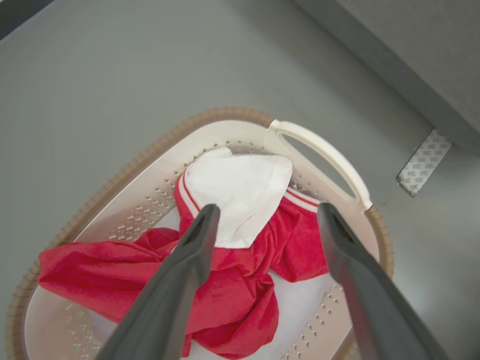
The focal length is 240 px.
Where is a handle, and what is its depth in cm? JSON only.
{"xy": [284, 128], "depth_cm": 21.6}
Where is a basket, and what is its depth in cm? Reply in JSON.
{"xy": [48, 333], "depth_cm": 20.1}
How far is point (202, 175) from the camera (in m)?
0.259
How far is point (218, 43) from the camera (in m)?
0.412
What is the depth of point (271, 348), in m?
0.272
